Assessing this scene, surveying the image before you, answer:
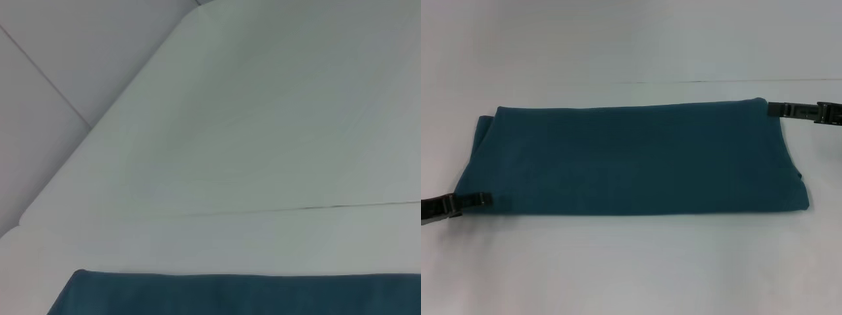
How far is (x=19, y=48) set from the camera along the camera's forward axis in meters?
0.992

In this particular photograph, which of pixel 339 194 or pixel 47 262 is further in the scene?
pixel 47 262

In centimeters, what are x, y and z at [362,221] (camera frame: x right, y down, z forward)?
(12.1, 5.1, 46.8)

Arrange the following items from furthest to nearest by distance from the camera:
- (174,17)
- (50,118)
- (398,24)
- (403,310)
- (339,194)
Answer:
(174,17) > (50,118) > (398,24) > (339,194) > (403,310)

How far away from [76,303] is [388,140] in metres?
0.363

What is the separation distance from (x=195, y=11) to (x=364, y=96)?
71.3 centimetres

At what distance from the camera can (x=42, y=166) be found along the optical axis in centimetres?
101.4

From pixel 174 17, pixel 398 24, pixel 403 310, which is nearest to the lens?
pixel 403 310

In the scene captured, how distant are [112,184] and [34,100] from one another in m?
0.277

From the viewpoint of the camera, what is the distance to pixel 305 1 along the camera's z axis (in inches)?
35.70

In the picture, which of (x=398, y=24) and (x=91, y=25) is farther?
(x=91, y=25)

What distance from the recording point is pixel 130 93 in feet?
3.571

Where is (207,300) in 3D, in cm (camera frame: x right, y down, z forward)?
(-0.2, 12.3, 51.0)

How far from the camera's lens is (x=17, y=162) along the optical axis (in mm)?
982

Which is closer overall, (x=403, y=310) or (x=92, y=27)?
(x=403, y=310)

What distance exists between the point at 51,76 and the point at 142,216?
441 mm

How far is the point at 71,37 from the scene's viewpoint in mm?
1063

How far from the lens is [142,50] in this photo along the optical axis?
117.8 centimetres

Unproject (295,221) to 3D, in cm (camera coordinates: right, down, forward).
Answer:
(7.5, 5.6, 51.8)

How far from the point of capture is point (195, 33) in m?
1.127

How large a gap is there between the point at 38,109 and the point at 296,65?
1.580 feet

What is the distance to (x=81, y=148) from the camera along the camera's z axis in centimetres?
102.1

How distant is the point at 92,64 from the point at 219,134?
44.8cm
